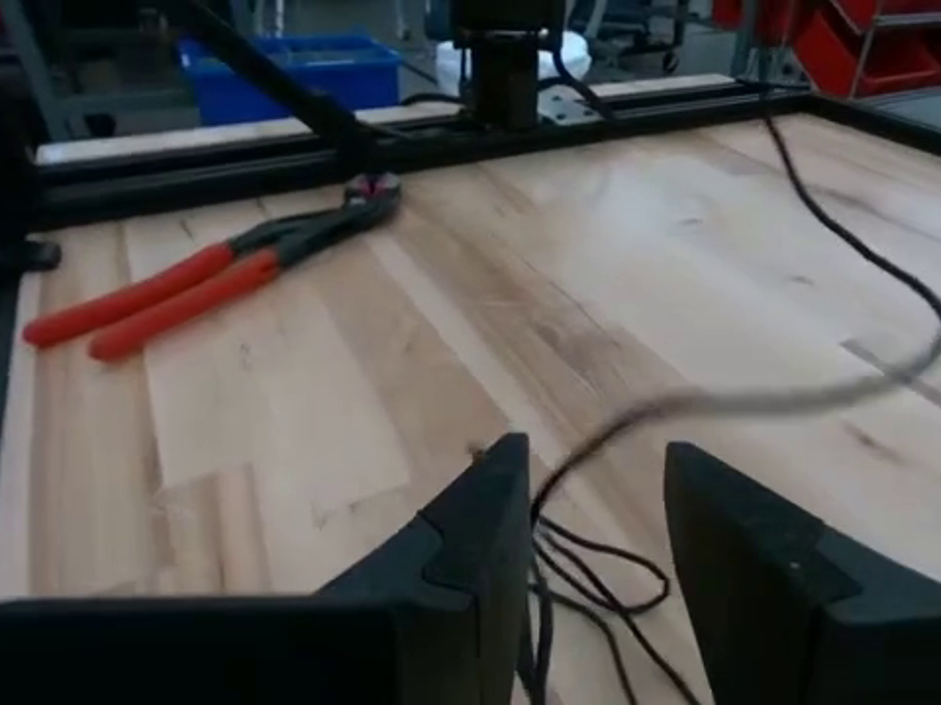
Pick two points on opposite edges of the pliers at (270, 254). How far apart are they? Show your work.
Real size ≈ 19.6 cm
Endpoints: (102, 329), (399, 197)
Size in the image = √((399 − 102)² + (329 − 197)²) = 325 px
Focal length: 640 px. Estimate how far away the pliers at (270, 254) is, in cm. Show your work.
Depth = focal length × real size ÷ size in the image = 640 × 19.6 ÷ 325 = 38.6 cm
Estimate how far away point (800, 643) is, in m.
0.06
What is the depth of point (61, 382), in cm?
27.8
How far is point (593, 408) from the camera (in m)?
0.28
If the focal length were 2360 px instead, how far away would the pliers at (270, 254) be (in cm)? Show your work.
Depth = focal length × real size ÷ size in the image = 2360 × 19.6 ÷ 325 = 142.3 cm
